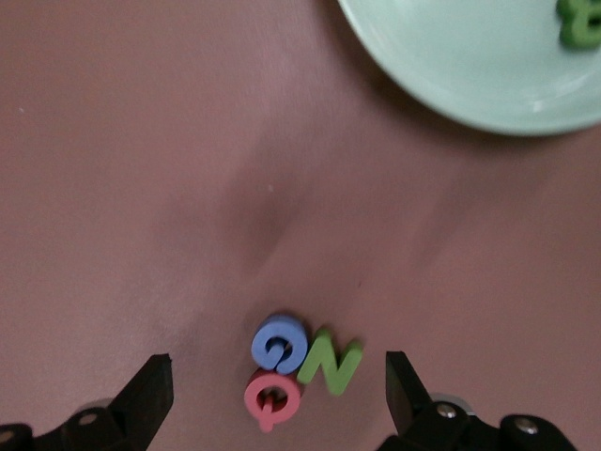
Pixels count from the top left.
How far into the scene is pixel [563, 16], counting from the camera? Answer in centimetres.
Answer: It's roughly 17.5 centimetres from the lens.
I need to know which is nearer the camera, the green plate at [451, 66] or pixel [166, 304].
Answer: The green plate at [451, 66] is closer.
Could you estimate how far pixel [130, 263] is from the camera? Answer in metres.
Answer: That's 0.202 metres.
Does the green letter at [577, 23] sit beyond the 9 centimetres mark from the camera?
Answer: yep
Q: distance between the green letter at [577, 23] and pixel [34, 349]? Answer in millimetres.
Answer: Around 336 millimetres, point to point.
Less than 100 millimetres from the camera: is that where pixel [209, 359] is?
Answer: nope
